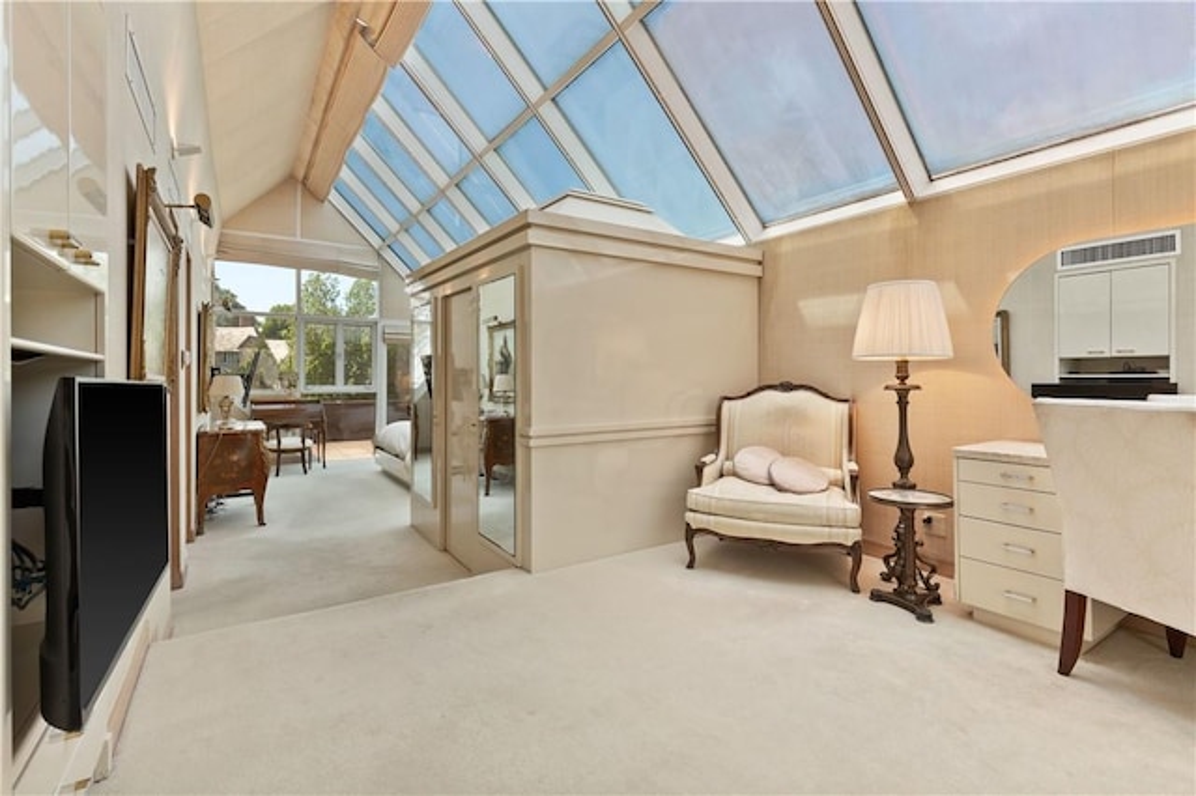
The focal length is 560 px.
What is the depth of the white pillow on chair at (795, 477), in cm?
316.8
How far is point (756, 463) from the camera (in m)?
3.385
